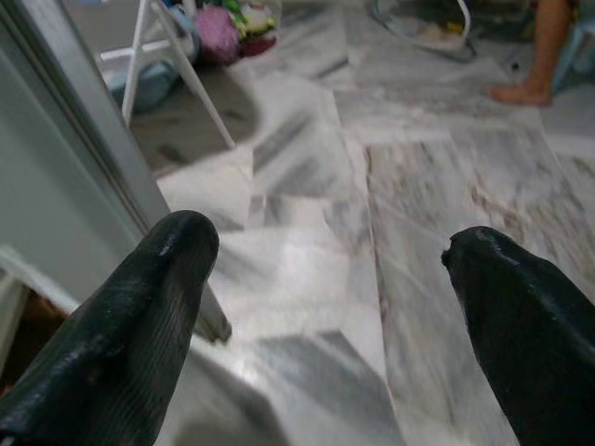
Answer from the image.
Range to the point at 271,219, in cm?
The camera is 107.0 centimetres from the point at 271,219.
What's the distance from my viewpoint to the point at 160,228, in cm?
Roughly 8.8 centimetres.
Tell me how far into the scene the point at 571,328 sits, measured from the camera. Give it in cm.
Roughly 6.1 centimetres.
Can you measure the point at 160,228 to the point at 283,261, in cm?
Around 90.2 centimetres, point to point.
Distance of the point at 409,357 from the lens, in cm?
Estimated at 82.5 centimetres.
